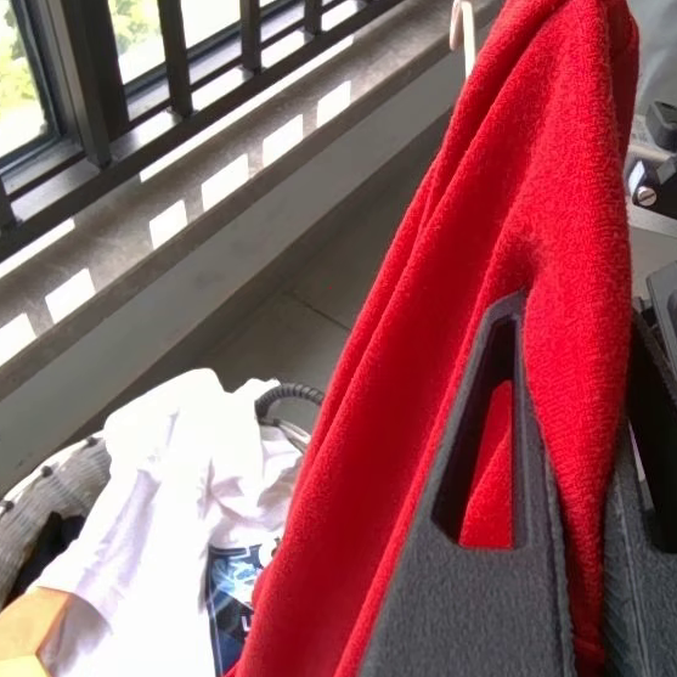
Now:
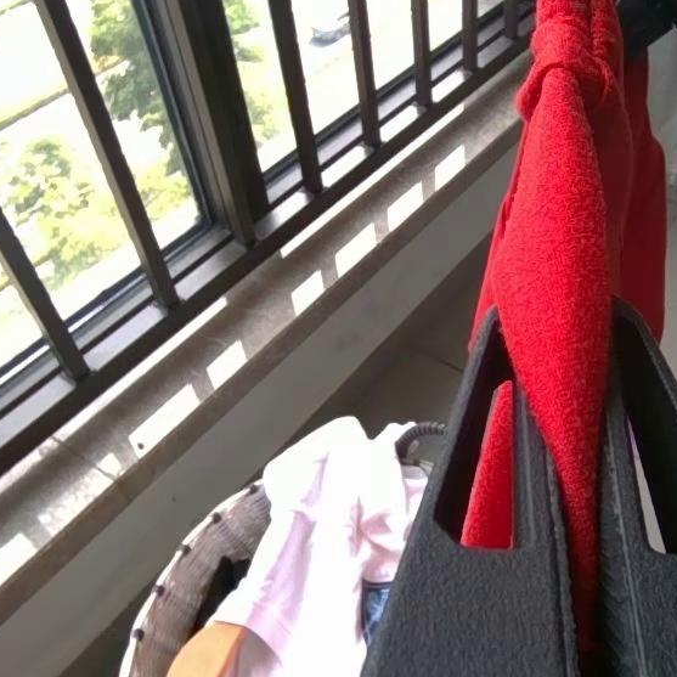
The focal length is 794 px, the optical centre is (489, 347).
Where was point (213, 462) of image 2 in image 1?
[43, 404]
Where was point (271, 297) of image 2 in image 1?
[125, 225]
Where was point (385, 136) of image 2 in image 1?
[267, 61]
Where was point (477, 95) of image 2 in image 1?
[369, 28]
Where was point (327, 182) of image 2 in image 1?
[198, 105]
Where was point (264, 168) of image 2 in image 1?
[126, 79]
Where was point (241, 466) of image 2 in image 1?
[75, 410]
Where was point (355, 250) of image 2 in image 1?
[224, 183]
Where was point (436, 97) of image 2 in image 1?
[326, 25]
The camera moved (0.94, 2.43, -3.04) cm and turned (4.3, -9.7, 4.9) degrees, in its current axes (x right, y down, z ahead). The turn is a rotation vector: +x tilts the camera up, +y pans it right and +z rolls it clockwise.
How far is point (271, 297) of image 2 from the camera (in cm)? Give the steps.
Same point in image 1: (125, 225)
Lens distortion: small
With the camera's turn undone = (125, 225) rotated by (-4.3, 9.7, -4.9) degrees = (273, 315)
Parallax in y = 315 - 297 = 18 px
Pixels from centre = 315 - 347 = -32 px
Depth = (focal length · move down - pixels from centre · move ahead) / parallax = (794 · 2.43 - (-32) · (-3.04)) / 18 = (1929.42 - 97.28) / 18 = 1832.14 / 18 = 101.8 cm
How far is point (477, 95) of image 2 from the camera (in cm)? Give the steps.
Same point in image 1: (369, 28)
Lens distortion: small
With the camera's turn undone = (369, 28) rotated by (-4.3, 9.7, -4.9) degrees = (482, 104)
Parallax in y = 104 - 95 = 9 px, too small to triangulate
Depth ≈ 136.9 cm
